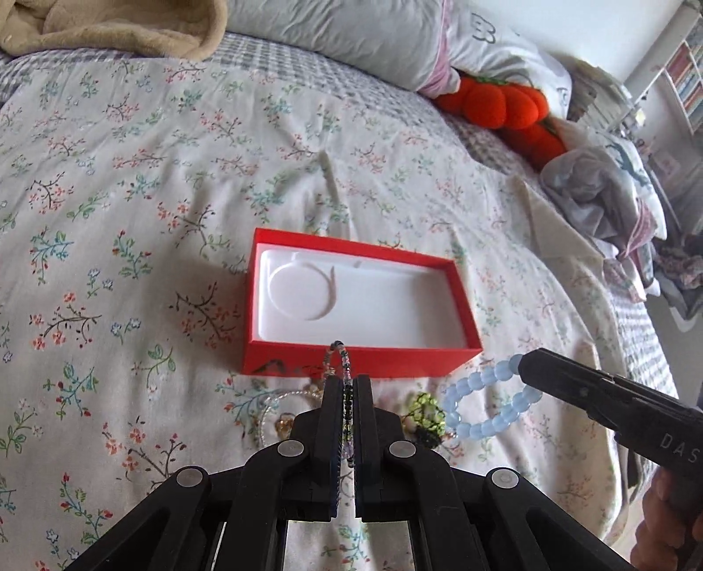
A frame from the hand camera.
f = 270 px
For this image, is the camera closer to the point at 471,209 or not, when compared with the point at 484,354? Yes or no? no
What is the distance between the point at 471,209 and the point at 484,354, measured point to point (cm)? 30.5 centimeters
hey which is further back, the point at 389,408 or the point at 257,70 the point at 257,70
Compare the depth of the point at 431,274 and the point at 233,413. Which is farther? the point at 431,274
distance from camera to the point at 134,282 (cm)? 21.1 centimeters
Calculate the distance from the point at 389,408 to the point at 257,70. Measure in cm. 50.1 centimeters
